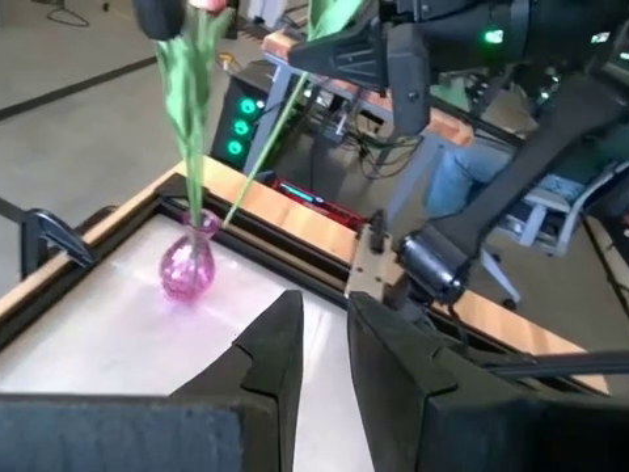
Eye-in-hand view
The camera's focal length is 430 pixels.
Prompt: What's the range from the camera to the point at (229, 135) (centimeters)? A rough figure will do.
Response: 212 centimeters

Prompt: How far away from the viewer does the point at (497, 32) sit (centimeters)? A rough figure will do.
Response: 27 centimeters

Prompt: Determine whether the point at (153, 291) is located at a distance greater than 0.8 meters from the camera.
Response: No

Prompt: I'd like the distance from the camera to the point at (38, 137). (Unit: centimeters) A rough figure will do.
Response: 189 centimeters

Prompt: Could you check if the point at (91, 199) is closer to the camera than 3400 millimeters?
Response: Yes

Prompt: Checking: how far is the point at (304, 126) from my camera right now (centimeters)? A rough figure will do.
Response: 248 centimeters

